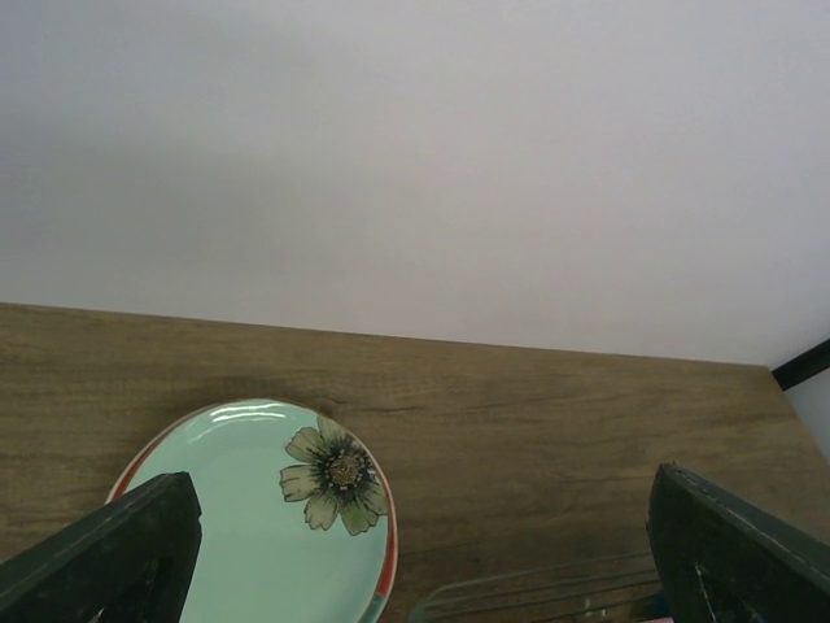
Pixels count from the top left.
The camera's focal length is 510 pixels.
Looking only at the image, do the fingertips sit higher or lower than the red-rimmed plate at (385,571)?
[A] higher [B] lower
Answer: A
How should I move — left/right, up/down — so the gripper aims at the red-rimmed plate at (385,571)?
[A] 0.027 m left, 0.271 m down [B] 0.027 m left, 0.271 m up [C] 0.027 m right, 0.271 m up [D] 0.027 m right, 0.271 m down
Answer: A
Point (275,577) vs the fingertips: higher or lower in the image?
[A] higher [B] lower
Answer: B
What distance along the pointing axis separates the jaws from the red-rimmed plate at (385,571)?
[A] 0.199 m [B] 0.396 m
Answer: A
